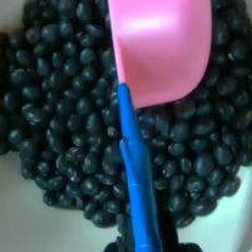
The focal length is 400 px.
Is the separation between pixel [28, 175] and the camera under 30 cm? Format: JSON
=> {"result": true}
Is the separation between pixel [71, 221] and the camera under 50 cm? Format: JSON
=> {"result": true}
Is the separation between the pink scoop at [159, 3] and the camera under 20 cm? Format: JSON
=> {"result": true}
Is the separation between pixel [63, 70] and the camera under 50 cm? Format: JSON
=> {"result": true}
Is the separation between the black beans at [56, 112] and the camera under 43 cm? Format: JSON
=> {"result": true}
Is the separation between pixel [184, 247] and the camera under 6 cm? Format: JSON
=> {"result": false}
